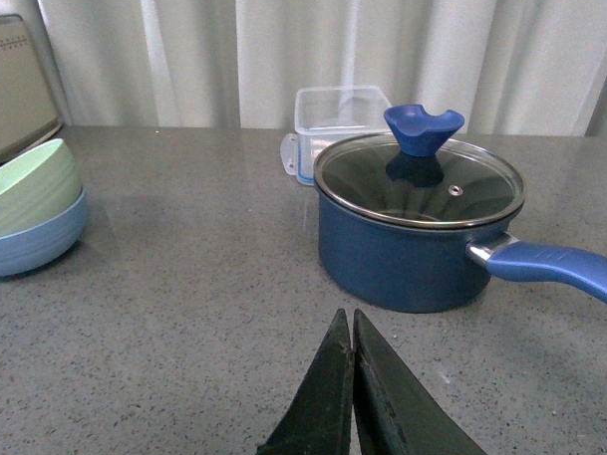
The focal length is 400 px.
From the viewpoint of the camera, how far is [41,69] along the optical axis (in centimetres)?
63.6

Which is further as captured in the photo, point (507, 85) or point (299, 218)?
point (507, 85)

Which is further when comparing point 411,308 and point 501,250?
point 411,308

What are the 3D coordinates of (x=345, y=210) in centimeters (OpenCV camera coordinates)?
(3.0, -1.2, 28.4)

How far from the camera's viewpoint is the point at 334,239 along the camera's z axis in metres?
0.317

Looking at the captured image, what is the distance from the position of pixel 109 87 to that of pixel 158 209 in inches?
13.81

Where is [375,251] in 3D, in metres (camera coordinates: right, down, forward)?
(0.052, 0.017, 0.287)

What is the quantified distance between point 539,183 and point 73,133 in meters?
0.734

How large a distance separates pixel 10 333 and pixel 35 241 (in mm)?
74

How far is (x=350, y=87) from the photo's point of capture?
2.113 ft

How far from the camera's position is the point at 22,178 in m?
0.306

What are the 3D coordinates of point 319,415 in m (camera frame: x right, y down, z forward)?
(0.003, 0.031, 0.065)

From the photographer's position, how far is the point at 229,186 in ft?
1.663

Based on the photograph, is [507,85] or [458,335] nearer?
[458,335]

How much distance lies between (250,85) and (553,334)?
21.89 inches

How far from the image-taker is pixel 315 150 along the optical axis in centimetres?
48.0

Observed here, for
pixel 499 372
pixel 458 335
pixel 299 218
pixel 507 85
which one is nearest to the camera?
pixel 499 372

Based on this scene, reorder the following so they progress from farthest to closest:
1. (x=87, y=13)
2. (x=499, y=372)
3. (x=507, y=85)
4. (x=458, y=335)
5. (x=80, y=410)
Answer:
(x=507, y=85) > (x=87, y=13) > (x=458, y=335) > (x=499, y=372) > (x=80, y=410)

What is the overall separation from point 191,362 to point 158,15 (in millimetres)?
544

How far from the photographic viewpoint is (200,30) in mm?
620

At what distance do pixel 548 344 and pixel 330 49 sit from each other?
0.528 metres

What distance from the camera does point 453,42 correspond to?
59.0 cm

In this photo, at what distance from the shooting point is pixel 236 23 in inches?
24.20
